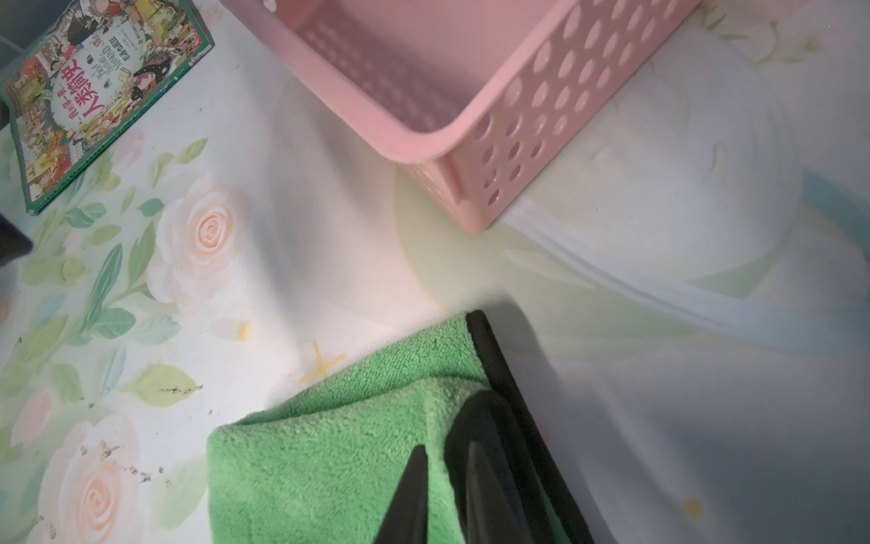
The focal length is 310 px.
the dishcloth at column 330, row 451 distance (gripper tips): 6.6 centimeters
